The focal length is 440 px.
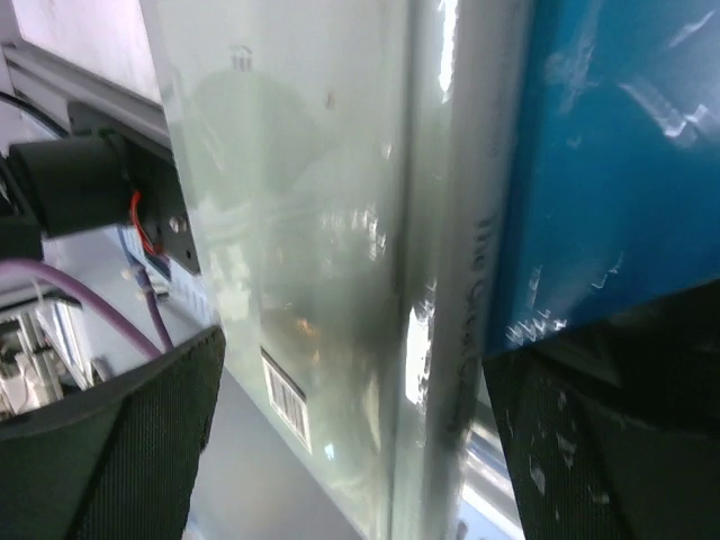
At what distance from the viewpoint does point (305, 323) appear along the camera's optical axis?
0.460 ft

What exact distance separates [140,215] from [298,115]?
23.8cm

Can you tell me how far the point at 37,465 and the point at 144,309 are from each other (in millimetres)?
362

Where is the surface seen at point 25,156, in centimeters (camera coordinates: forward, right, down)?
(25.3, -19.3, -6.6)

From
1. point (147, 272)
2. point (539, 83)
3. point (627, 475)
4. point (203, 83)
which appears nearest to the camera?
point (627, 475)

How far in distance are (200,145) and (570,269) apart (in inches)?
4.84

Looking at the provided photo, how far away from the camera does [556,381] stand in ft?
0.304

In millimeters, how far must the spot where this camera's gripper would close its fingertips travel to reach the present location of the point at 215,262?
68

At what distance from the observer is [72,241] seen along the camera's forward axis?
19.53 inches

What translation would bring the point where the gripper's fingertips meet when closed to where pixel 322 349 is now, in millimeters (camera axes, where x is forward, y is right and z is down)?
(-11, -9, 4)

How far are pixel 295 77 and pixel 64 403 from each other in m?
0.087

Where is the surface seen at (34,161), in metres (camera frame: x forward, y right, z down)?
(0.254, -0.189, -0.064)

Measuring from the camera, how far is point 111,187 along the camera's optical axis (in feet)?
0.917

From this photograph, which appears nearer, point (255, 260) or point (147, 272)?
point (255, 260)

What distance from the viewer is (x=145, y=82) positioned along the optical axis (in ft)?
0.893

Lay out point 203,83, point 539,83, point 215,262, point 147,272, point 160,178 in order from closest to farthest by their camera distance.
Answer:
point 539,83, point 203,83, point 215,262, point 160,178, point 147,272

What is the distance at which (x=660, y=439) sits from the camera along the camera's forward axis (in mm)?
60

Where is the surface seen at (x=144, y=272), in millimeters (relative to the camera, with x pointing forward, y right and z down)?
(363, -177, 1)

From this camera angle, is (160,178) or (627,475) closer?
(627,475)

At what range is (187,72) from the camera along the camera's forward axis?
14.2 cm

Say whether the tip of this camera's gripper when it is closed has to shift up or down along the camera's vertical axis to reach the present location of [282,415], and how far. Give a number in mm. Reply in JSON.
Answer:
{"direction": "down", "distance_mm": 38}

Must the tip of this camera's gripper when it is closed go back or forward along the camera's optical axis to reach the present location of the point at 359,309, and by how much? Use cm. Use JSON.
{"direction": "back", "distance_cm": 3.1}

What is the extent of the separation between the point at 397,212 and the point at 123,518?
82 mm

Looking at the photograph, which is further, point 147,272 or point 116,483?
point 147,272

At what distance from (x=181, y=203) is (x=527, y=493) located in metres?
0.226

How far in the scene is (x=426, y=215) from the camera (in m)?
0.095

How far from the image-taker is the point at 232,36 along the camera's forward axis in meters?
0.119
